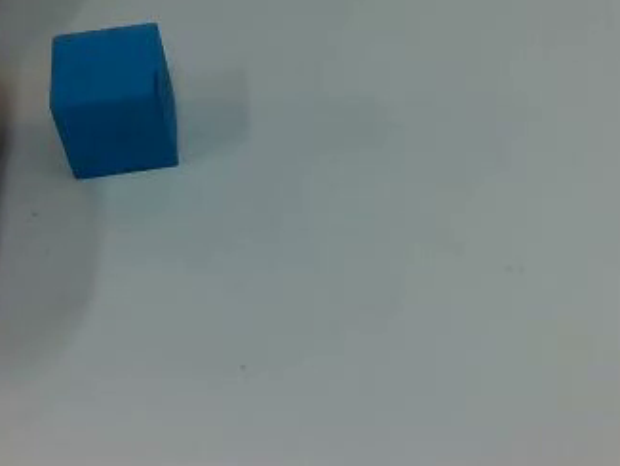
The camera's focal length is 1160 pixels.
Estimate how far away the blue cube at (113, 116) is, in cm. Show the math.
True size ≈ 6.6 cm
Endpoints: (102, 31), (121, 171)
Size in pixels = √((121 - 102)² + (171 - 31)²) = 141 px
Depth = focal length × true size / size in pixels = 1160 × 6.6 / 141 = 54.3 cm
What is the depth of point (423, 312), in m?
0.492
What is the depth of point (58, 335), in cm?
49.8
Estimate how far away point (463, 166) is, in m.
0.546
